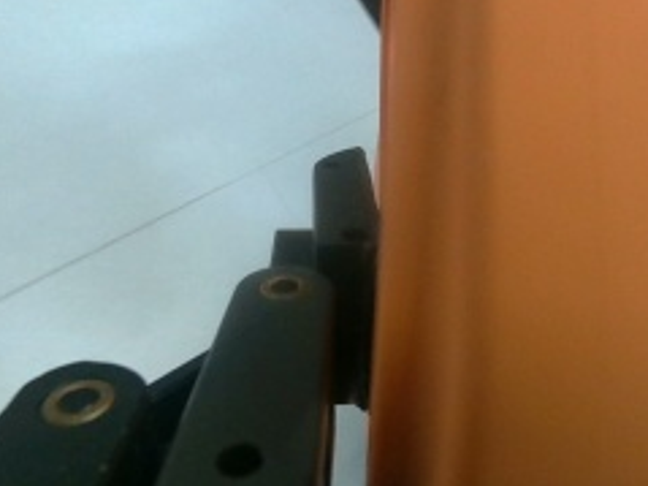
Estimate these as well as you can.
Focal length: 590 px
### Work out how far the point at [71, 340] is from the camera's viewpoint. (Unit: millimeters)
219mm.

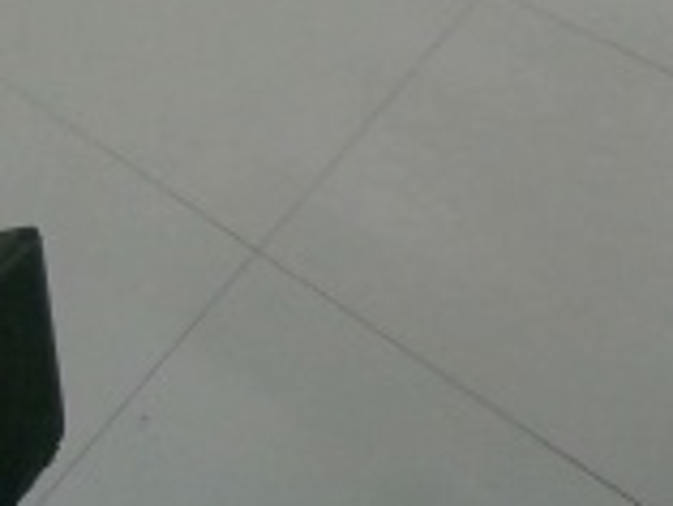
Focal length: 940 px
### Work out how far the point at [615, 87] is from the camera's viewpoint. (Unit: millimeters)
218mm.

